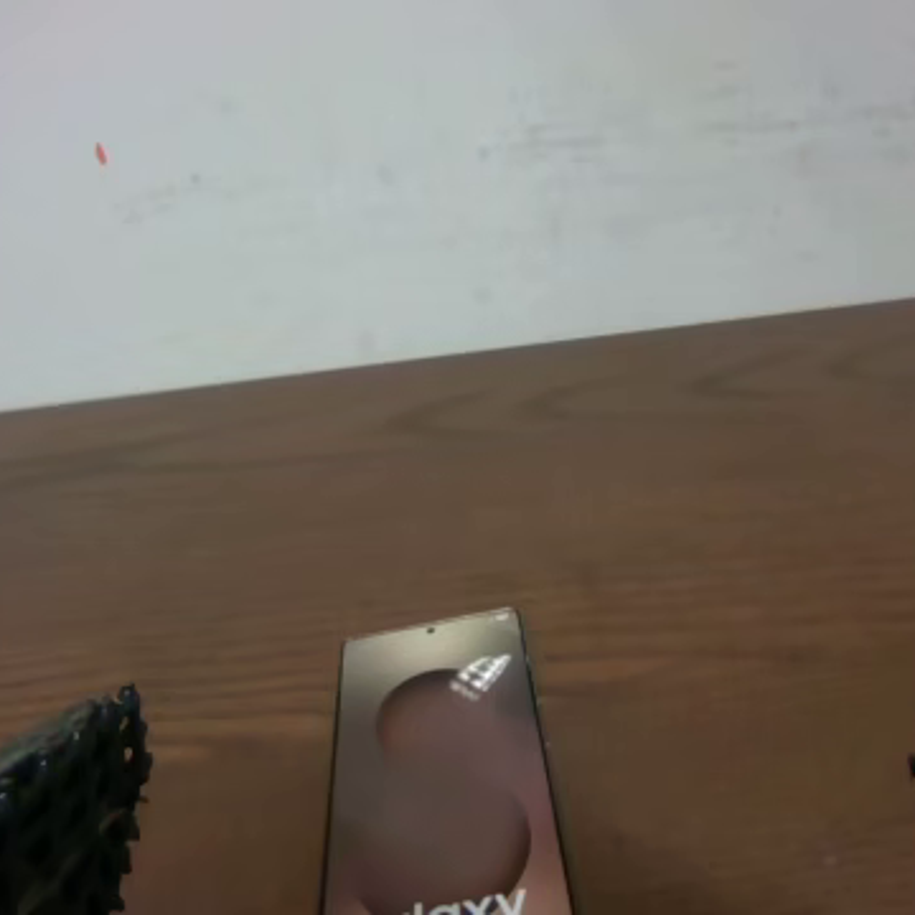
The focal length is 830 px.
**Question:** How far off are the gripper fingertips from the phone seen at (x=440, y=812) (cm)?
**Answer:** 20.9

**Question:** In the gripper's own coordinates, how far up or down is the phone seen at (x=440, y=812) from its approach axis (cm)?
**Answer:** down 16.0

